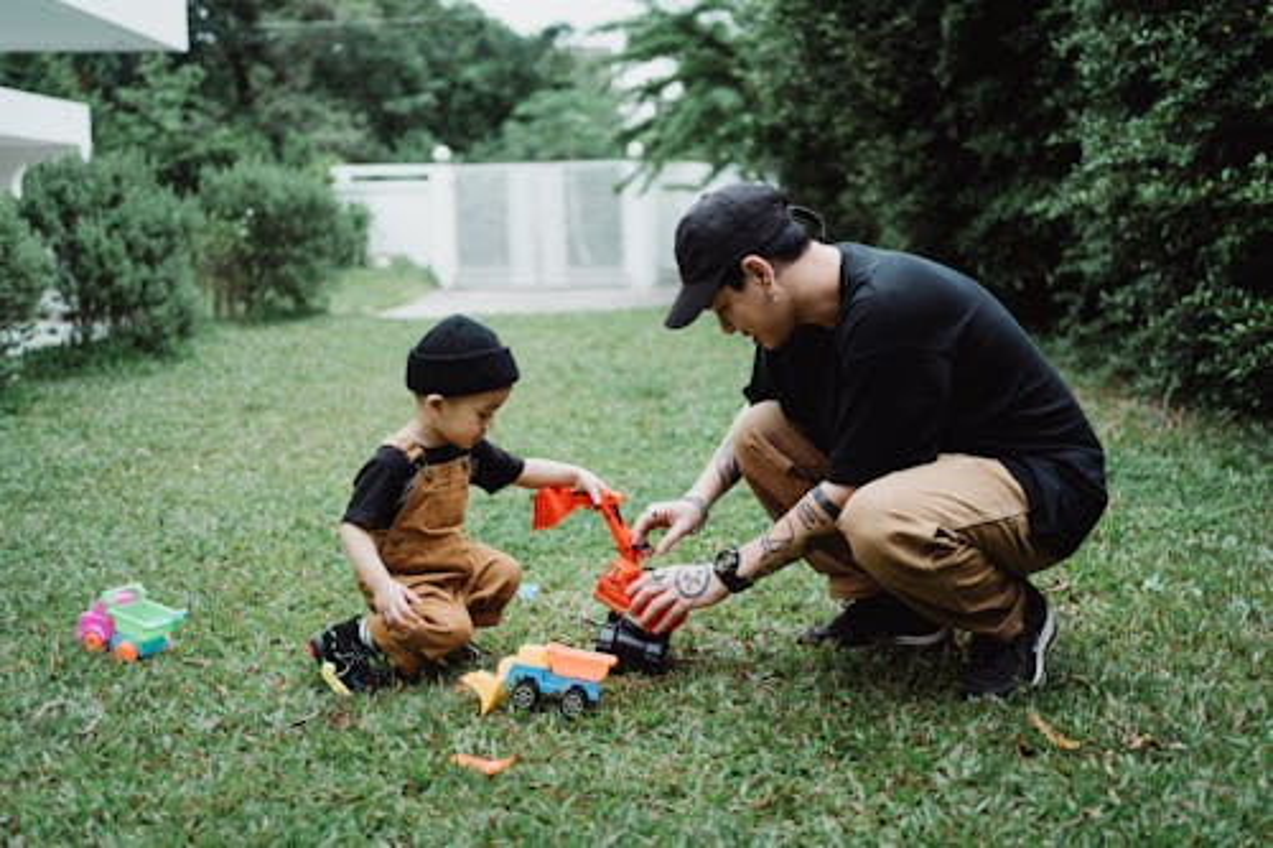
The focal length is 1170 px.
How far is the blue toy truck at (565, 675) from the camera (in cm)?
300.6
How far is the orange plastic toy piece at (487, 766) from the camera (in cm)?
271.5
